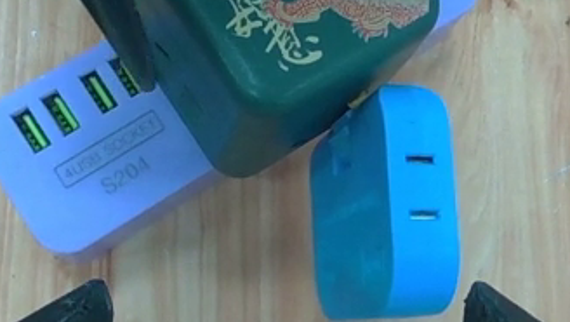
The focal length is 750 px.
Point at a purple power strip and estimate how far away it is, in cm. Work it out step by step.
Pixel: (92, 167)
Edges: (44, 75), (141, 227)
Size in pixels = √((141 - 44)² + (227 - 75)²) = 180 px
Physical size ≈ 5.1 cm
Depth = focal length · physical size / size in pixels = 750 · 5.1 / 180 = 21.2 cm
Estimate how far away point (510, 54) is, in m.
0.275
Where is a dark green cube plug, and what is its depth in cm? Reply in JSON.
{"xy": [287, 11], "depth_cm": 16.2}
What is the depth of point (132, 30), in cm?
14.3
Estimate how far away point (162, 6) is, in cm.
16.6
